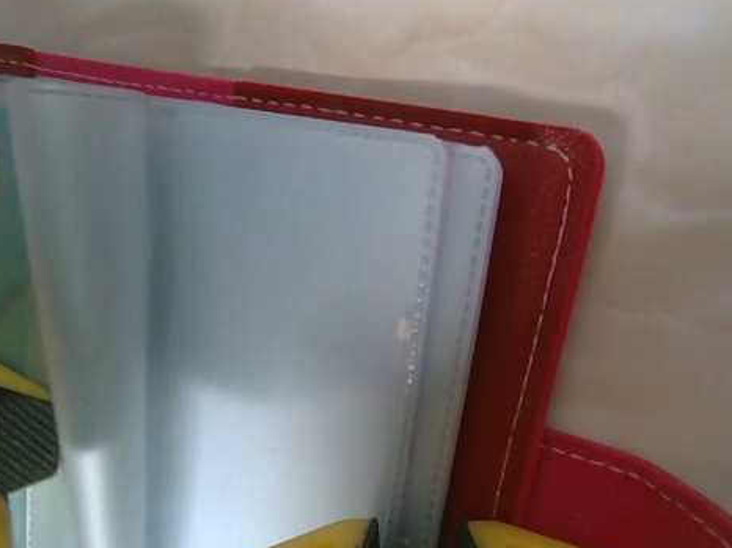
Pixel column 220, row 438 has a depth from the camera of 10.2 centimetres.
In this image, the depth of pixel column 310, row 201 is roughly 9.0 centimetres.
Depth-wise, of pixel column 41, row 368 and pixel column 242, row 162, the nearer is pixel column 242, row 162.
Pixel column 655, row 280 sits 8.0 centimetres from the camera.
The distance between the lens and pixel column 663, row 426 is 8.0 centimetres.
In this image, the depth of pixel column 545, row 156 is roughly 8.3 centimetres.
